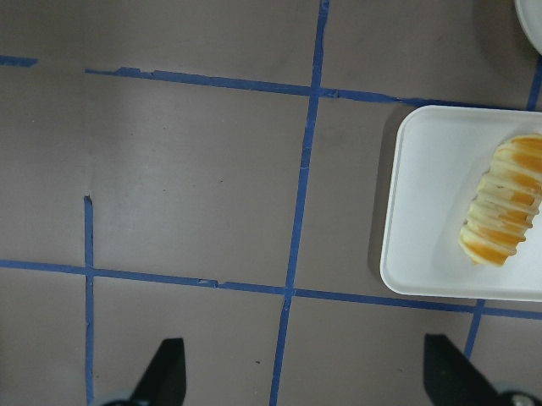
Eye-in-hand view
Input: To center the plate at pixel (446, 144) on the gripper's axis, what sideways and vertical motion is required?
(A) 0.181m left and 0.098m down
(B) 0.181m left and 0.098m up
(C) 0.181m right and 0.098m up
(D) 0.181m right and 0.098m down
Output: C
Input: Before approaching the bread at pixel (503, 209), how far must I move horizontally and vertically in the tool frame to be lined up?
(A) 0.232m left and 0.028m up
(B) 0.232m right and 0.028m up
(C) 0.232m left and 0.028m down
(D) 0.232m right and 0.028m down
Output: B
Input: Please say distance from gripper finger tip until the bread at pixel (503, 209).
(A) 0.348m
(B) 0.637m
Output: A
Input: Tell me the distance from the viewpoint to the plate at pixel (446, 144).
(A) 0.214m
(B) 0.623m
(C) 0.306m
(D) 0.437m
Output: D
